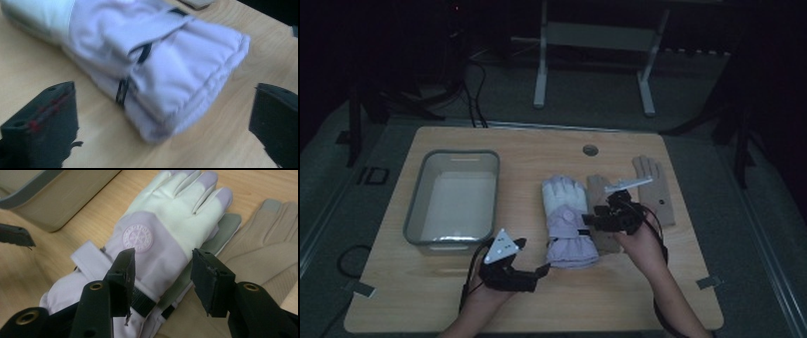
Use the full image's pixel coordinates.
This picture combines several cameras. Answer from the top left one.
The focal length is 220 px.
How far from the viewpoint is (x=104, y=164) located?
15.8cm

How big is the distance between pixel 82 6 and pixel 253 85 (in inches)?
8.16

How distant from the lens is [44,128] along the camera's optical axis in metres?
0.068

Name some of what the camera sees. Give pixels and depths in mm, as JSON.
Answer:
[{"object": "cuff", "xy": [167, 82], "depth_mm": 149}]

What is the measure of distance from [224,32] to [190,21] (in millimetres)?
28

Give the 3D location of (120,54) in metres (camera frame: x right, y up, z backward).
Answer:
(-0.021, 0.022, -0.160)

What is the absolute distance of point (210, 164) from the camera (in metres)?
0.176

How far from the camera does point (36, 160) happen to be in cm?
6.4

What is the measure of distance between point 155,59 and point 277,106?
9.0cm

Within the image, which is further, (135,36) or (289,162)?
(135,36)

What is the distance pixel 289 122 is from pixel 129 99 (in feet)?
0.367

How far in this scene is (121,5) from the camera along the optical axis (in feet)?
0.588

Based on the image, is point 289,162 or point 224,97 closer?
point 289,162

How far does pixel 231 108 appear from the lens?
226mm

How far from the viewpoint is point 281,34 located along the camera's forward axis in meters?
0.371

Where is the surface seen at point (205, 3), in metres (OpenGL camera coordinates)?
(0.097, 0.138, -0.377)

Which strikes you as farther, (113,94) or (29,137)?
(113,94)

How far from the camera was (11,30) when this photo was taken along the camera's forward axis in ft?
0.791
